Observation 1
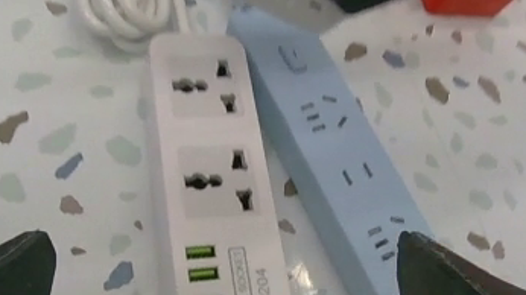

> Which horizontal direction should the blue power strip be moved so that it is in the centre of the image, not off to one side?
left
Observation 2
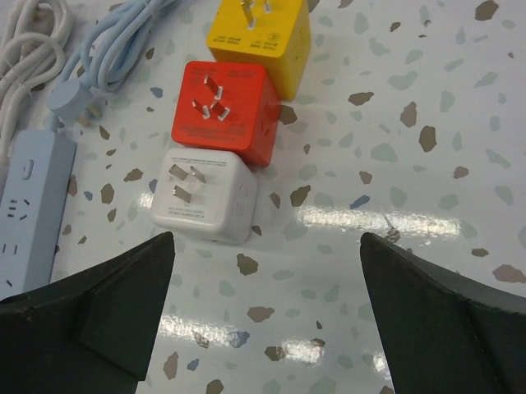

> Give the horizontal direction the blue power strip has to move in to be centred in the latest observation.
right
